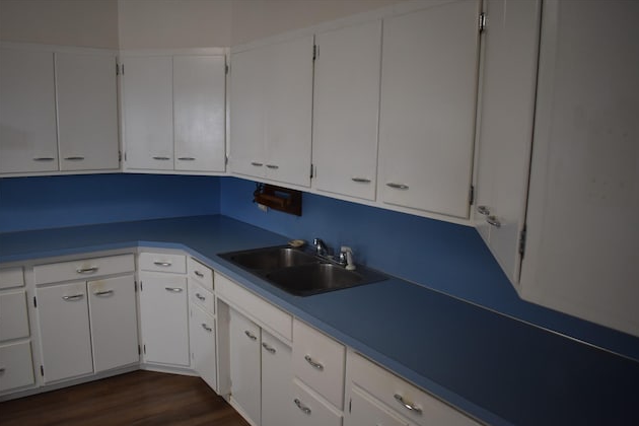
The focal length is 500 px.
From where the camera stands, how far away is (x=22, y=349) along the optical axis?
288cm

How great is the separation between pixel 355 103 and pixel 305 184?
532 mm

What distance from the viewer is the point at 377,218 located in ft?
8.20

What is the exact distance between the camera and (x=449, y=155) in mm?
1693

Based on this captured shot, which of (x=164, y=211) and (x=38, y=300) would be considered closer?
(x=38, y=300)

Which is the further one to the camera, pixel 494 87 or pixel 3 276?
pixel 3 276

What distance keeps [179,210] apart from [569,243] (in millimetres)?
3329

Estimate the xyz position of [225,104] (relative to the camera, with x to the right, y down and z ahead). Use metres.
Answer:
(-0.59, -0.68, 3.12)

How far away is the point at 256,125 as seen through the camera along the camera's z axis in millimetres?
2822

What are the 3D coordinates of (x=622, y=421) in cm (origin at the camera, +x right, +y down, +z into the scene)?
(77, 53, 126)

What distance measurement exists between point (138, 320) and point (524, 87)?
9.33 ft

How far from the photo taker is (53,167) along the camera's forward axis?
305cm

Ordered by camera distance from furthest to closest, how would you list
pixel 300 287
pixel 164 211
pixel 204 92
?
pixel 164 211 > pixel 204 92 > pixel 300 287

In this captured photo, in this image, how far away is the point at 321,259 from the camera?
2731 millimetres

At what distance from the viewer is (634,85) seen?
806mm

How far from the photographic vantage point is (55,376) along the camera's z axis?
3.00m

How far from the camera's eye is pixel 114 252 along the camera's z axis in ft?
10.0

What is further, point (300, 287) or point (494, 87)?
point (300, 287)

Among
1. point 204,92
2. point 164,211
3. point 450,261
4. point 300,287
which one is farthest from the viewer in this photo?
point 164,211

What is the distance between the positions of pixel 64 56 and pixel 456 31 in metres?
2.44

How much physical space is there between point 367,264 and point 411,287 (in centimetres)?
36

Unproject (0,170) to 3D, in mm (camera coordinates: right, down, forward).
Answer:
(-1859, -245, 2890)

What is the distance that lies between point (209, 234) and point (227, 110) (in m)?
0.83
